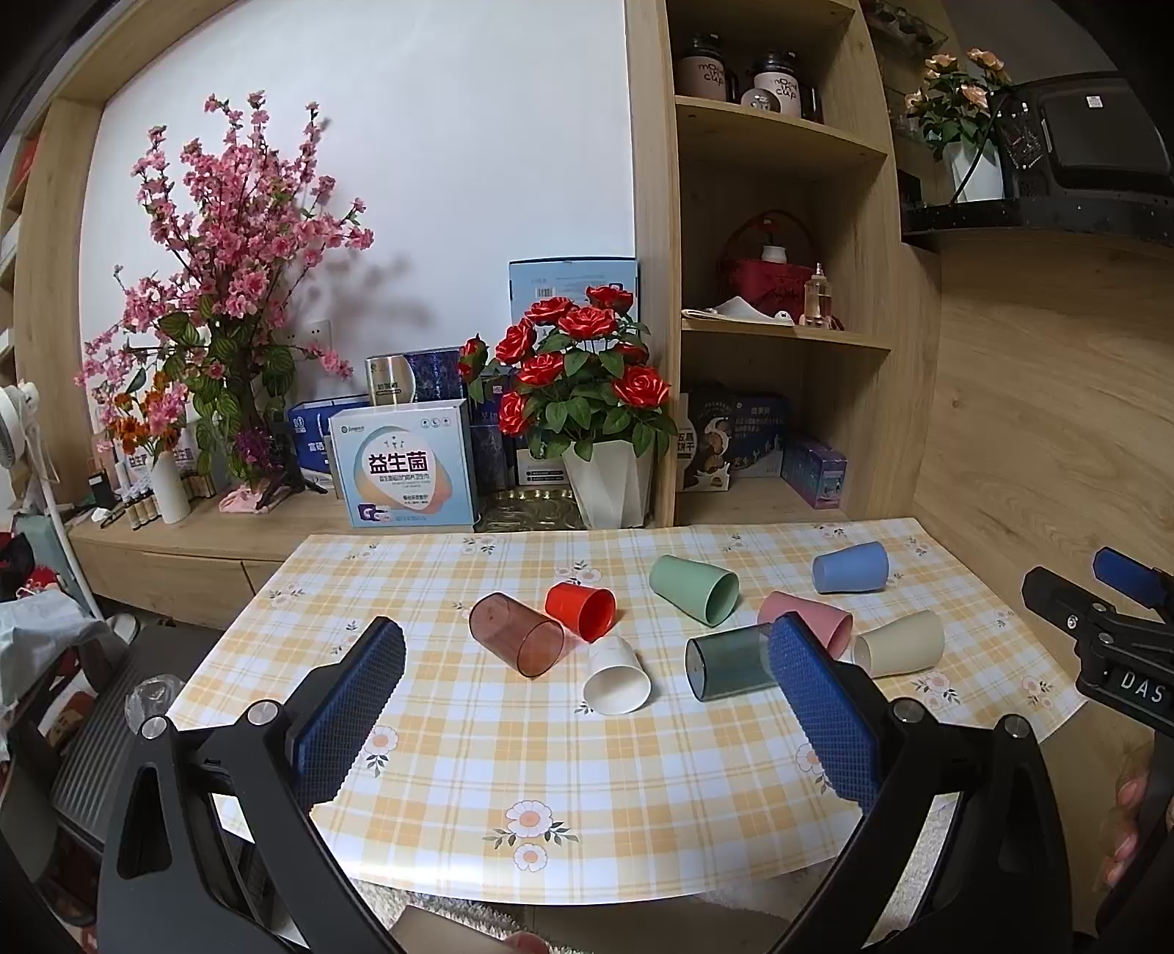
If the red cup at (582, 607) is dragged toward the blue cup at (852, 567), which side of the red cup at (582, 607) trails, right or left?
left
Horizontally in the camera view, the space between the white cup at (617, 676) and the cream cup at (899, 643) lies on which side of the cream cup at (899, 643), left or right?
left
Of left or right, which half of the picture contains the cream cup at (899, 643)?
right
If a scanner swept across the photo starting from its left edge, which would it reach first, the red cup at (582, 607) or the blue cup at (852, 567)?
the red cup
